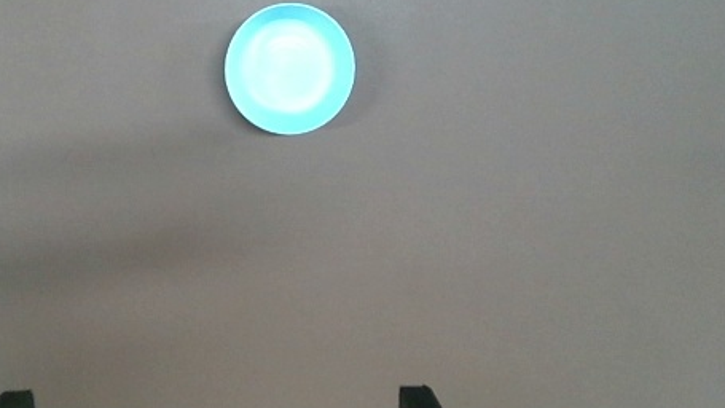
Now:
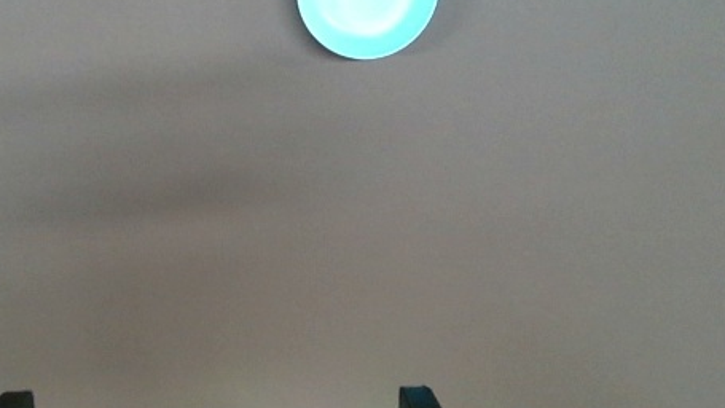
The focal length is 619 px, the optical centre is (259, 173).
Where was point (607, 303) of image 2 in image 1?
[530, 354]
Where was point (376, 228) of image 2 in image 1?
[311, 293]
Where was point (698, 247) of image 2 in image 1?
[605, 297]
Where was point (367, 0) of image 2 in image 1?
[291, 80]
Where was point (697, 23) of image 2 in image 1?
[582, 95]
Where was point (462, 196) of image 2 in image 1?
[389, 259]
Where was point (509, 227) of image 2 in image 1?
[434, 286]
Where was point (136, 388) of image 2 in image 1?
out of view
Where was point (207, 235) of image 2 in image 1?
[148, 306]
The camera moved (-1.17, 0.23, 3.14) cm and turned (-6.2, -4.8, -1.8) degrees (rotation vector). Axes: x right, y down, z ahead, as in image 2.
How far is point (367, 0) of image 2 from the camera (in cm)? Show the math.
Same point in image 1: (291, 80)
Lens distortion: small
With the camera's turn undone = (291, 80) rotated by (6.2, 4.8, 1.8) degrees = (349, 11)
Shift in x = 349 - 367 = -18 px
Pixels from centre = 349 - 259 = 90 px
Depth = (focal length * move right - pixels from centre * move ahead) / shift = (619 * (-1.17) - 90 * 3.14) / (-18) = (-724.23 - 282.6) / (-18) = -1006.83 / (-18) = 55.9 cm
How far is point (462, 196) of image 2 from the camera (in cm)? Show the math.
Same point in image 1: (389, 259)
Lens distortion: small
With the camera's turn undone = (389, 259) rotated by (6.2, 4.8, 1.8) degrees = (441, 197)
Shift in x = 441 - 462 = -21 px
Pixels from centre = 441 - 259 = 182 px
Depth = (focal length * move right - pixels from centre * move ahead) / shift = (619 * (-1.17) - 182 * 3.14) / (-21) = (-724.23 - 571.48) / (-21) = -1295.71 / (-21) = 61.7 cm
